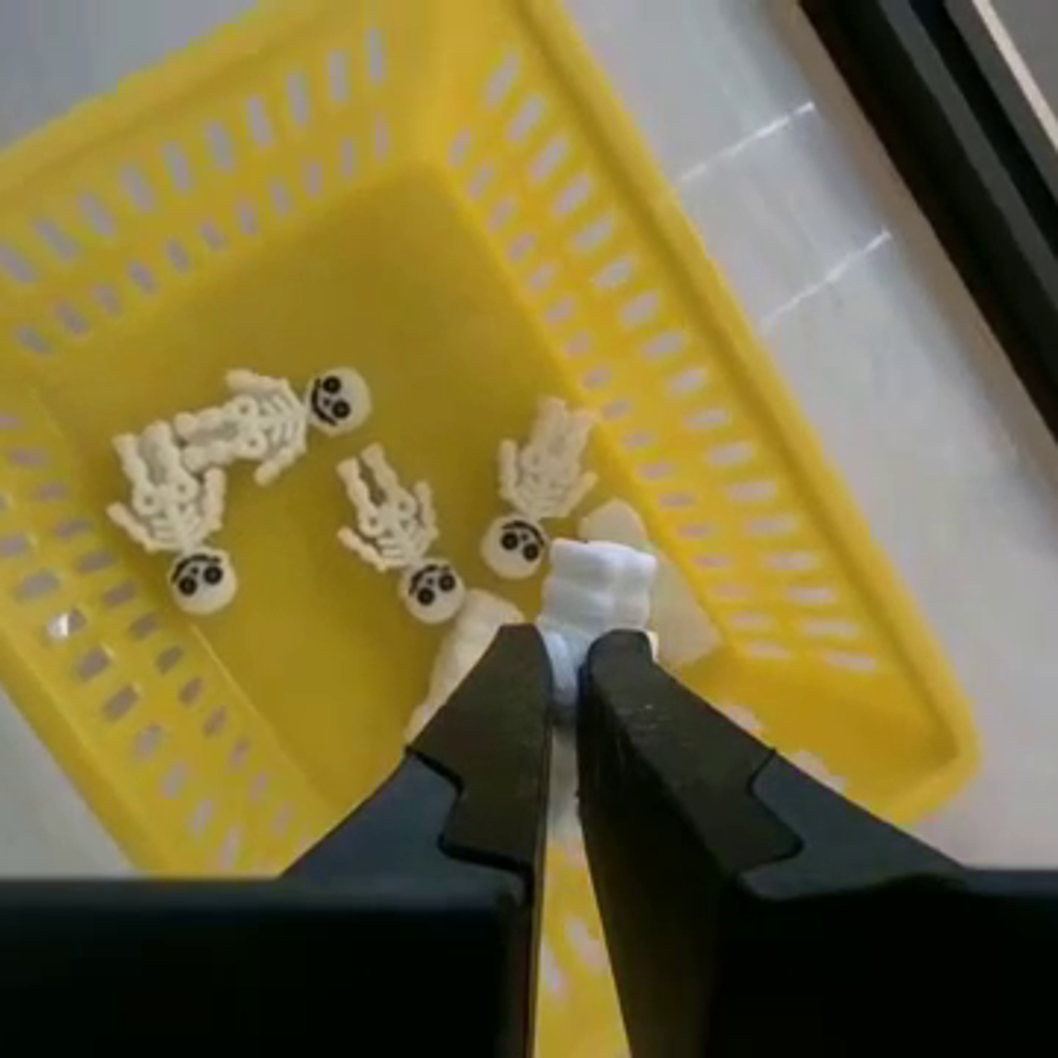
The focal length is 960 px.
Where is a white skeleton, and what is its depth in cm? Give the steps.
Position in the image: (392, 539)
Endpoints: (337, 467), (462, 591)
Span in the image = sqrt((462 - 337)^2 + (591 - 467)^2) = 176 px
Physical span ≈ 3.3 cm
Depth = focal length * physical span / span in the image = 960 * 3.3 / 176 = 18.0 cm
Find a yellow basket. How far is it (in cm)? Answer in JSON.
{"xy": [360, 192], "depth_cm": 17.9}
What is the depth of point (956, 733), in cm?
15.1
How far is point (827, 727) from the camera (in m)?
0.17
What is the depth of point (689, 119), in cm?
20.0
